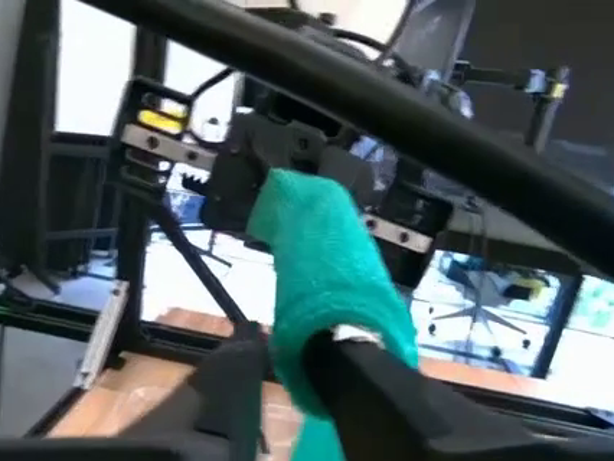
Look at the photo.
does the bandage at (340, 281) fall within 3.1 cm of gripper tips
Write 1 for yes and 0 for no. 1
